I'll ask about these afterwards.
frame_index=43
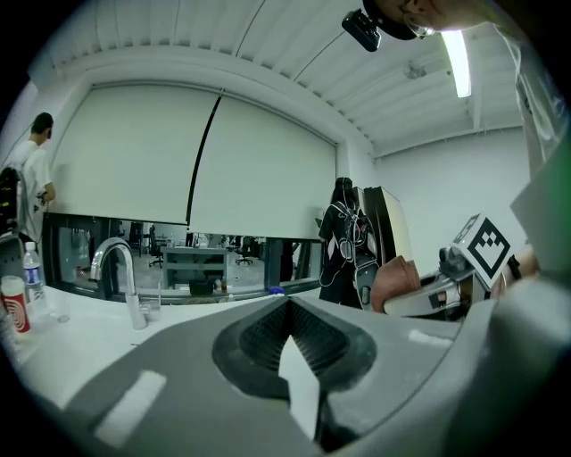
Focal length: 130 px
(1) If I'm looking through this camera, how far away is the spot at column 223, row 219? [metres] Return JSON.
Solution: {"result_m": 1.09}
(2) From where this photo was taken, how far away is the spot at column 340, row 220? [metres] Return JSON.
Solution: {"result_m": 1.10}
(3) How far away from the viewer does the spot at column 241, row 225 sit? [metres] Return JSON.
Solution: {"result_m": 1.17}
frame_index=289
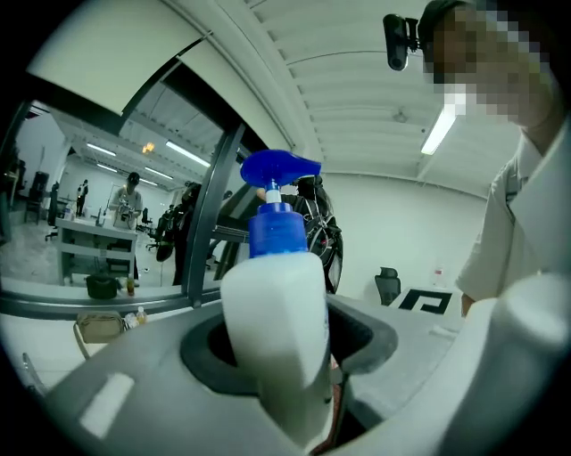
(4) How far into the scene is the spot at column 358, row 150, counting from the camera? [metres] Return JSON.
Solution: {"result_m": 2.05}
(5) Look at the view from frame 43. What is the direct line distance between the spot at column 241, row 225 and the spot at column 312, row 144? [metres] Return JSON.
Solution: {"result_m": 1.46}
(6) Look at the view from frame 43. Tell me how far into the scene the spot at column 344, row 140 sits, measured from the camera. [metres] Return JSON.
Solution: {"result_m": 1.80}
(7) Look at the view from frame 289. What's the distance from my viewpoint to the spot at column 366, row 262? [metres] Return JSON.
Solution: {"result_m": 2.16}
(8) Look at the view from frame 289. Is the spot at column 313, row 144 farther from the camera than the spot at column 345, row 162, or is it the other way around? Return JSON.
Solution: {"result": "spot at column 345, row 162"}
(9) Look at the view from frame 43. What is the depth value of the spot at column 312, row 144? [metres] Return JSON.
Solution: {"result_m": 1.67}
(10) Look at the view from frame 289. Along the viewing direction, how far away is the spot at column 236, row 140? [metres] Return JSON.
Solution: {"result_m": 1.10}
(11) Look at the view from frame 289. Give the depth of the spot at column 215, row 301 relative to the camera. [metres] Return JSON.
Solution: {"result_m": 1.19}
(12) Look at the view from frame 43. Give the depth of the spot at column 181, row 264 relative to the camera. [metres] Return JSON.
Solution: {"result_m": 1.75}
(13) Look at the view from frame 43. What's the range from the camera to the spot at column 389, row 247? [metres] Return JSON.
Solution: {"result_m": 1.39}
